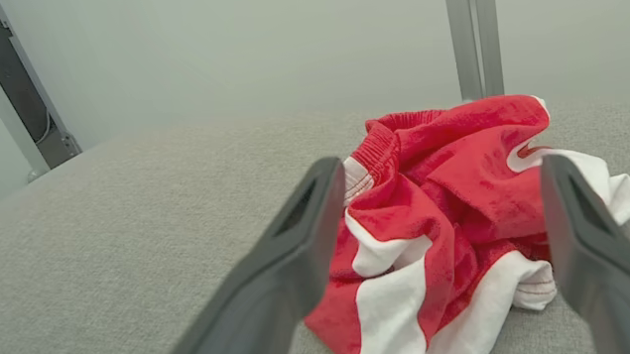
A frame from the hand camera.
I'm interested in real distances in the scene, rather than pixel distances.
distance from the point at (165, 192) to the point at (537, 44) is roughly 22.6 inches
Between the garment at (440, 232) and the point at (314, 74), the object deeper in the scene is the point at (314, 74).
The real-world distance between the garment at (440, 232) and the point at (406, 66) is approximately 26.1 inches.
